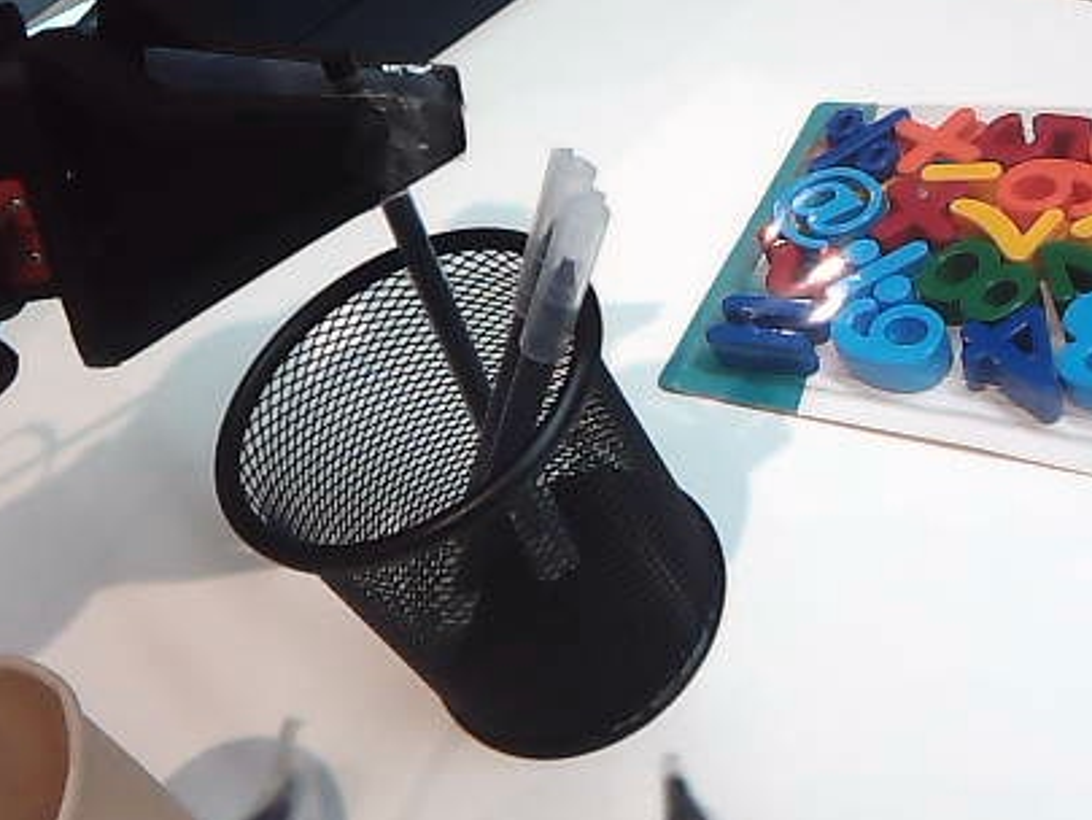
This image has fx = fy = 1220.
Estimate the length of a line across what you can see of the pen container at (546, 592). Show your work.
True size ≈ 12.7 cm
Edges: (297, 314), (699, 657)
Size in pixels = √((699 − 297)² + (657 − 314)²) = 528 px
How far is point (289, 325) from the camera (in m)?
0.29
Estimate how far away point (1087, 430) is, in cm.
30.2
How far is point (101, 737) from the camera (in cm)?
25.0
